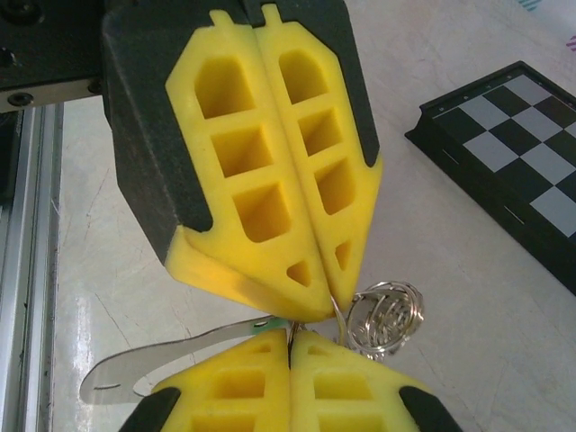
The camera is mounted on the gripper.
[INFO] left or right the chessboard at [508, 171]: Right.
[INFO] fingertips to the chessboard at [508, 171] along approach axis: 9.7 in.
